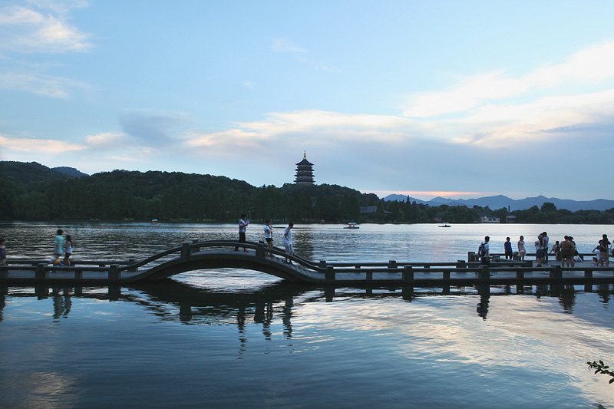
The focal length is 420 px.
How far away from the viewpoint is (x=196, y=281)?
2197 centimetres

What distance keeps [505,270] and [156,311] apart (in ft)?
50.8

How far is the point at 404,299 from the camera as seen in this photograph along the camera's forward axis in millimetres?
16938

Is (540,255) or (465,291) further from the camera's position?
(540,255)

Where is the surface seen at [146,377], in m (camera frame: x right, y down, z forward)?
(-3.16, 3.43, 8.28)

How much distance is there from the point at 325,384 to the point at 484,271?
46.4 ft

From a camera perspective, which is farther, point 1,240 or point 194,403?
point 1,240

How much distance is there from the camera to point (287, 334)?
11.5m

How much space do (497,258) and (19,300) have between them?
2428 centimetres

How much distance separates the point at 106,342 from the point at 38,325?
302cm

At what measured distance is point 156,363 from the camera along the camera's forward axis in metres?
9.10

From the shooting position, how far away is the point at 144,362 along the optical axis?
9125 millimetres

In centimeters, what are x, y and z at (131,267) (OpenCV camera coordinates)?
(-831, 298, 1984)

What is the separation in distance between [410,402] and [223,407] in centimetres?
326

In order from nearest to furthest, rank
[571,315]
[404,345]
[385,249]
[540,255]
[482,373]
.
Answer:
[482,373], [404,345], [571,315], [540,255], [385,249]

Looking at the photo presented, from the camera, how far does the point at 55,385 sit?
7.81m

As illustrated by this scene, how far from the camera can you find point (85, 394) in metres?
7.49

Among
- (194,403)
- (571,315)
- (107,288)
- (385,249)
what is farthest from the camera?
(385,249)

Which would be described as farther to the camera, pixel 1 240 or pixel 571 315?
pixel 1 240

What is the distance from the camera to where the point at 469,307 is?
50.4ft

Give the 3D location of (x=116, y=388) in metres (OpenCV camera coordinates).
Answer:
(-3.53, 3.41, 7.76)

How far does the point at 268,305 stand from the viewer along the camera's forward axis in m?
15.5

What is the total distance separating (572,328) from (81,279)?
18943mm
